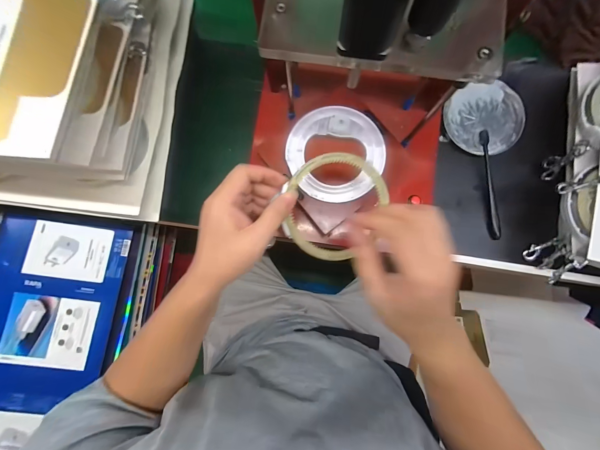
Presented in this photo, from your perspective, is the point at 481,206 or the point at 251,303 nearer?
the point at 481,206

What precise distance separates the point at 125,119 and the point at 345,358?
17.33 inches

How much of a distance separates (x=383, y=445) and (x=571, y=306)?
0.859m

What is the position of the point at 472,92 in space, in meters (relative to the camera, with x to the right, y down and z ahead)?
(0.288, -0.222, 0.435)

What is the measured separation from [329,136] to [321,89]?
72 millimetres

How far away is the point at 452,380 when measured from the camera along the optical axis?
0.864 feet

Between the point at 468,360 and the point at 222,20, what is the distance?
0.579m

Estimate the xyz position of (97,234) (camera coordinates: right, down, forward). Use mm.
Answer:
(-350, 17, 450)

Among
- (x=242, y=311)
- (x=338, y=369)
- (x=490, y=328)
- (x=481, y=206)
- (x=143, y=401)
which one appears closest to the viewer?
(x=143, y=401)

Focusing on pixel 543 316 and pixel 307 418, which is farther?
pixel 543 316

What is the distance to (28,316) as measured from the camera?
1.402ft

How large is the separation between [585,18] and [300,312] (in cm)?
69.7

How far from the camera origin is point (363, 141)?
358 millimetres

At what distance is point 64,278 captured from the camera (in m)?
0.439

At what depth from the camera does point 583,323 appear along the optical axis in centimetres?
72.4

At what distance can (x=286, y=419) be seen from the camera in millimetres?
277

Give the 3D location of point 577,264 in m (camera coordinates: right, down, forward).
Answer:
(0.372, 0.053, 0.349)

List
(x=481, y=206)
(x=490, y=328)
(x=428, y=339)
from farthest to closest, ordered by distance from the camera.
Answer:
(x=490, y=328) → (x=481, y=206) → (x=428, y=339)

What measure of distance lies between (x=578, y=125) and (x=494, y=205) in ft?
0.509

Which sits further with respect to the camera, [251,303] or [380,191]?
[251,303]

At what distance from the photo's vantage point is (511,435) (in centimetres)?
25.7

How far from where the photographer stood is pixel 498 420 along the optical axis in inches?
10.16

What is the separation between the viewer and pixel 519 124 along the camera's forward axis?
1.415ft
